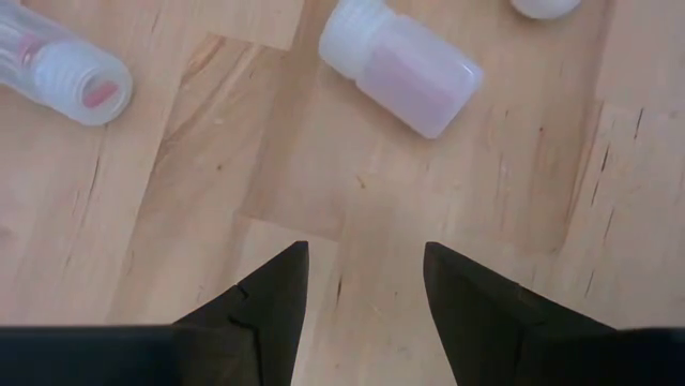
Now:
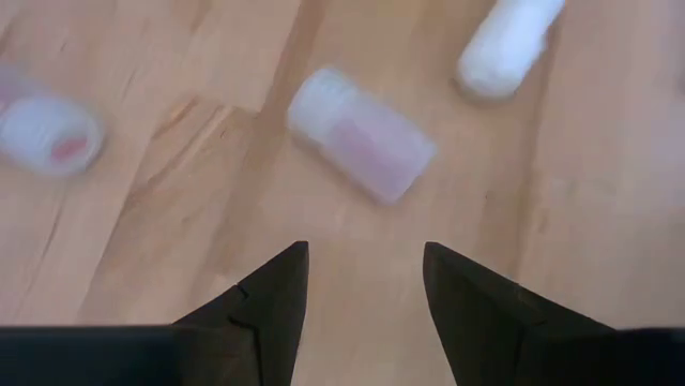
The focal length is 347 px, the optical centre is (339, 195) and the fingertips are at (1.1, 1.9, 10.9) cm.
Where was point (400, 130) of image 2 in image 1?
[442, 56]
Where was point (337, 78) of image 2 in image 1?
[371, 2]
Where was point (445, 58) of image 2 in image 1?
out of view
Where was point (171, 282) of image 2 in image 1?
[209, 230]
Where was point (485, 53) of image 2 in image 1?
out of view
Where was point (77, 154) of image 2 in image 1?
[109, 103]
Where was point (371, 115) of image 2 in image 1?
[410, 41]
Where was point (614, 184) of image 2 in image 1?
out of view
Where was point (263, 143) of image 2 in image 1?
[294, 83]
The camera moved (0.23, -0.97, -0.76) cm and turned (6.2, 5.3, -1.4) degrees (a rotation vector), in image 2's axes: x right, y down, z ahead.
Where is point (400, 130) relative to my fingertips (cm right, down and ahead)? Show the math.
Same point in image 1: (442, 56)
Lens distortion: small
Corrected for the turn = (442, 56) rotated by (-6.2, -5.3, 1.4) degrees = (408, 103)
Shift in y = 103 - 130 = -27 px
Pixels from centre = 103 - 195 = -92 px
Depth = (focal length * move down - pixels from centre * move ahead) / shift = (347 * (-0.97) - (-92) * (-0.76)) / (-27) = (-336.59 - 69.92) / (-27) = -406.51 / (-27) = 15.1 cm
Right of the camera = (x - centre x) * depth / focal length = (400 - 339) * 15.1 / 347 = 2.7 cm
Down from the camera = (y - centre y) * depth / focal length = (130 - 195) * 15.1 / 347 = -2.8 cm
From the fingertips = (right, down, depth) - fingertips = (2.7, -2.8, 15.1) - (1.1, 1.9, 10.9) = (1.6, -4.7, 4.2) cm
Between the fingers? no
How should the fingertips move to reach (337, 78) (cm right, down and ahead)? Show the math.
Same point in image 1: (371, 2)
Lens distortion: small
Corrected for the turn = (371, 2) rotated by (-6.2, -5.3, 1.4) degrees = (342, 50)
Shift in y = 50 - 78 = -28 px
Pixels from centre = 50 - 195 = -145 px
Depth = (focal length * move down - pixels from centre * move ahead) / shift = (347 * (-0.97) - (-145) * (-0.76)) / (-28) = (-336.59 - 110.2) / (-28) = -446.79 / (-28) = 16.0 cm
Right of the camera = (x - centre x) * depth / focal length = (337 - 339) * 16.0 / 347 = -0.1 cm
Down from the camera = (y - centre y) * depth / focal length = (78 - 195) * 16.0 / 347 = -5.4 cm
From the fingertips = (right, down, depth) - fingertips = (-0.1, -5.4, 16.0) - (1.1, 1.9, 10.9) = (-1.2, -7.3, 5.1) cm
Between the fingers? no
